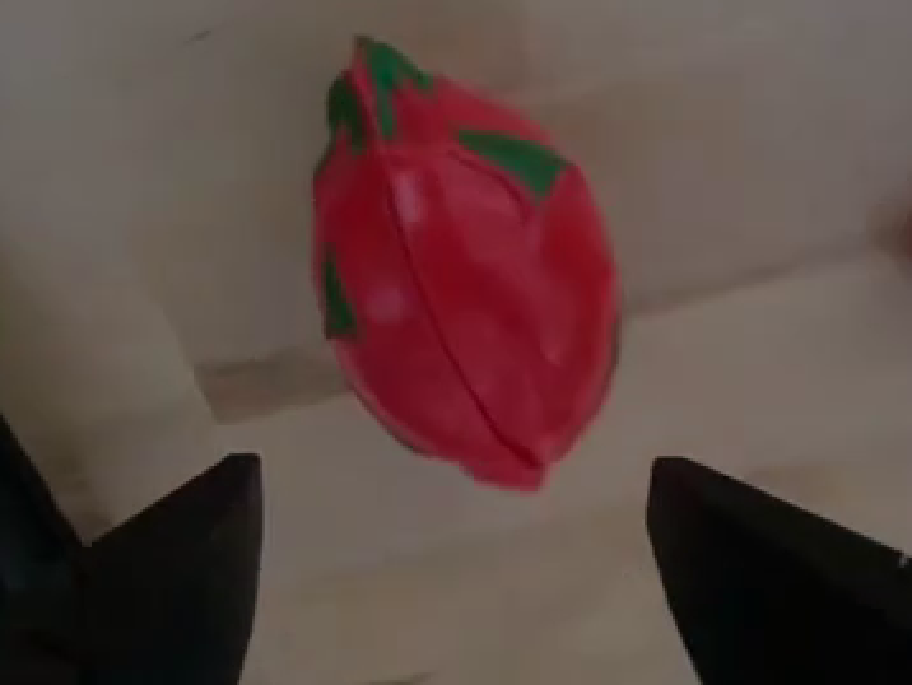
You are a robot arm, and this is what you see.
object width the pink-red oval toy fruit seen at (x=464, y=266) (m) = 0.049
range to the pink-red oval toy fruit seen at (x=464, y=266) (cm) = 10.8
